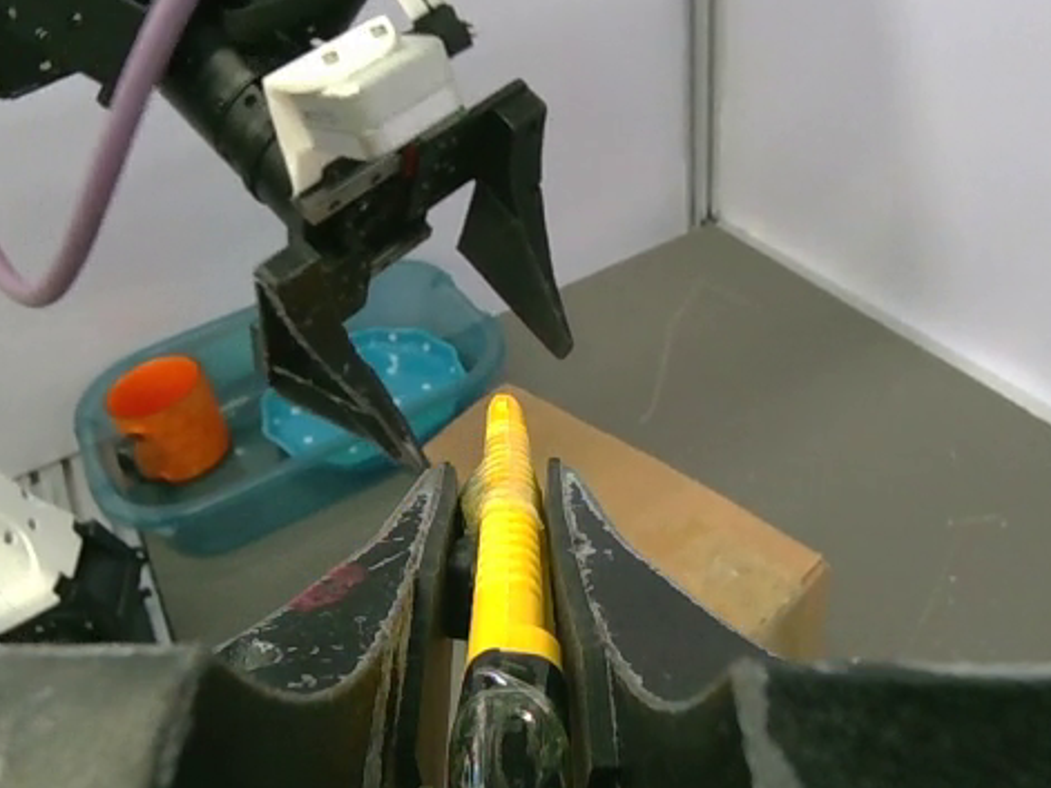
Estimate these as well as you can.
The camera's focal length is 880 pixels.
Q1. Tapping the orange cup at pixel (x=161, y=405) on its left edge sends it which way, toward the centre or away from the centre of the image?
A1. Toward the centre

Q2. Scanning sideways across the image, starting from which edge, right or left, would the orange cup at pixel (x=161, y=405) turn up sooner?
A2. Left

